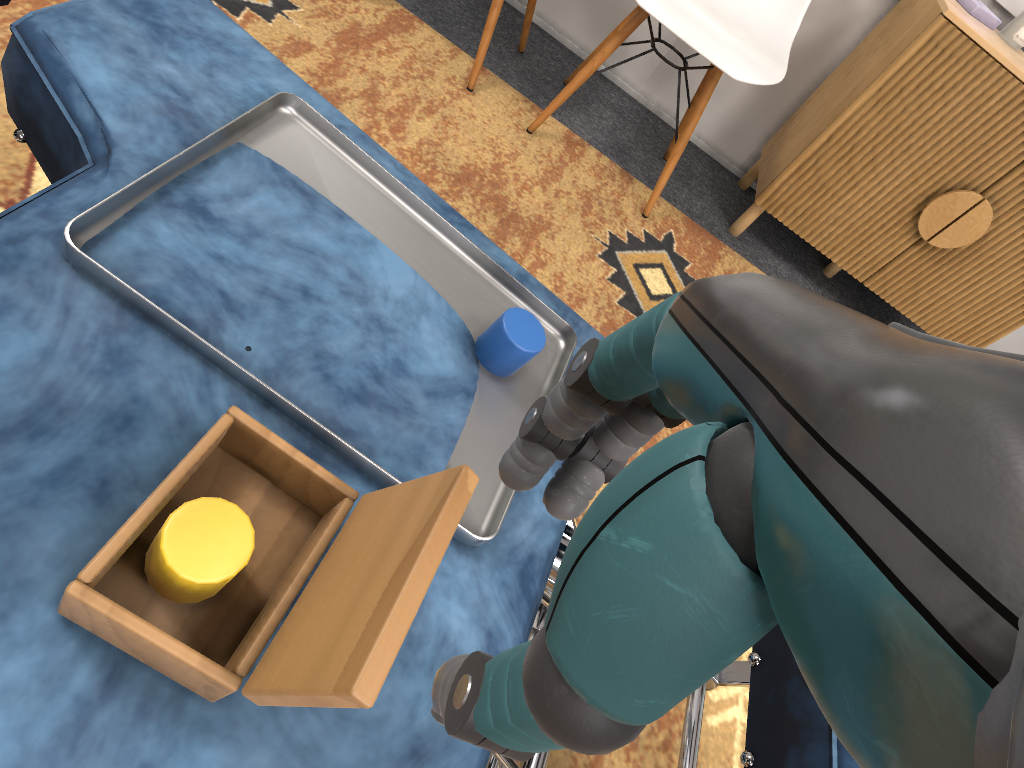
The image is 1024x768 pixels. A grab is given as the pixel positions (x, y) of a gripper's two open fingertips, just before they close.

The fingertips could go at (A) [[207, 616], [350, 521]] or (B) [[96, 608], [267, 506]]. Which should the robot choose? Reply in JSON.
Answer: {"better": "B", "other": "finger_hits_object"}

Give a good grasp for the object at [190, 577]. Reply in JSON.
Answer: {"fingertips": [[167, 498], [219, 623]]}

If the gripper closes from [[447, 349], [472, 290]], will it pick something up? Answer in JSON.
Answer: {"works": false, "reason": "misses"}

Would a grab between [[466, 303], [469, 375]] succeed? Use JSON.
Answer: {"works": false, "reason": "slips"}

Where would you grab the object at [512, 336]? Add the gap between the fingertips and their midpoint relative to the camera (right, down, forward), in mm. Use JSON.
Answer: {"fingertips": [[475, 320], [528, 379]], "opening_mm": 61, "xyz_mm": [-8, -26, 506]}

